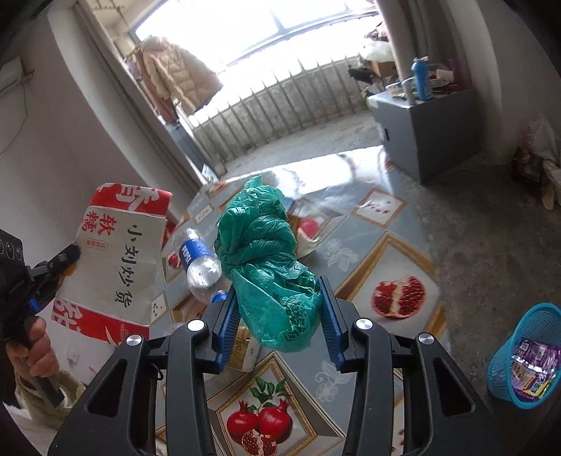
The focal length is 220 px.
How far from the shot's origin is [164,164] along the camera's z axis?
4.364 feet

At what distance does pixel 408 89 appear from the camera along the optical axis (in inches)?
24.53

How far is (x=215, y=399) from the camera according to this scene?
0.201m

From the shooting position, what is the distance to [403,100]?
0.712 meters

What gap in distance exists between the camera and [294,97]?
6.469ft

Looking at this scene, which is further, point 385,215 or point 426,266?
point 385,215

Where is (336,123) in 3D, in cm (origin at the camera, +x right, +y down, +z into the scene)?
(58.8, -108.3, 192.6)

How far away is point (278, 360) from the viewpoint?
21.2 cm

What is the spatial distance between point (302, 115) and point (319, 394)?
2.418 meters

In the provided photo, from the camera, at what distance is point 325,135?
5.922ft

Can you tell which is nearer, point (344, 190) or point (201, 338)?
point (201, 338)

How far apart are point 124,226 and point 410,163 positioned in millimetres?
1131

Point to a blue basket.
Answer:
(505, 351)

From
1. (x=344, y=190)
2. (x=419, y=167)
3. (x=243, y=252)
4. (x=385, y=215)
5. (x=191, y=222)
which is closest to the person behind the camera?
(x=243, y=252)

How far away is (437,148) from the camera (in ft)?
2.510

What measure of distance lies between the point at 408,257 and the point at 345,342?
0.676 feet

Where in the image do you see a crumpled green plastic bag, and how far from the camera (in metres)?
[270, 260], 0.105 metres

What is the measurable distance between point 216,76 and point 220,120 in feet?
2.243

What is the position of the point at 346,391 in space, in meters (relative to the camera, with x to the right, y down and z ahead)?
(0.065, 0.151, 0.156)
